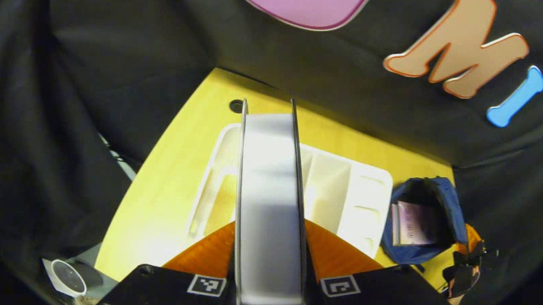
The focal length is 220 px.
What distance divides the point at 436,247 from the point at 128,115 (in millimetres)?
1185

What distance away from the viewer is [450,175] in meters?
0.741

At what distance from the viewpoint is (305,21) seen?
0.320 meters

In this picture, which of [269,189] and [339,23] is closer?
[269,189]

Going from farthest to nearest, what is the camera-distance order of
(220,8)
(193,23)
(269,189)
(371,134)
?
(371,134), (193,23), (220,8), (269,189)

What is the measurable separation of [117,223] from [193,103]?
434 mm

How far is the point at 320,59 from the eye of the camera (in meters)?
0.445

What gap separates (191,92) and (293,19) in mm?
506

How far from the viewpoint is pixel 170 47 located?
1.617ft

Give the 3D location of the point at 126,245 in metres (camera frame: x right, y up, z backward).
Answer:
(-0.333, -0.257, -0.375)

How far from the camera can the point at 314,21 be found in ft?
1.016

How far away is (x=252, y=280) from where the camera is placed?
0.096m

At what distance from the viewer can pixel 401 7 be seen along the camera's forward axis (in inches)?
9.49

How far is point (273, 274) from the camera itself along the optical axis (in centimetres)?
9.8

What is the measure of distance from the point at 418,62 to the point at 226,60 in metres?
0.503

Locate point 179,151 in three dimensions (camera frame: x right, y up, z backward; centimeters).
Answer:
(-23.4, -0.2, -51.8)

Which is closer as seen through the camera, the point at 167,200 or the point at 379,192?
the point at 379,192
